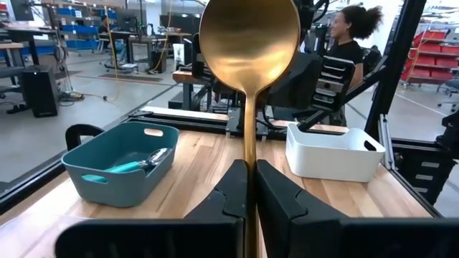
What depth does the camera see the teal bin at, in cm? approx. 53.6 centimeters
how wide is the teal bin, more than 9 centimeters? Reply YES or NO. YES
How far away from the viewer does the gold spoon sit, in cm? approx. 12.3 centimeters
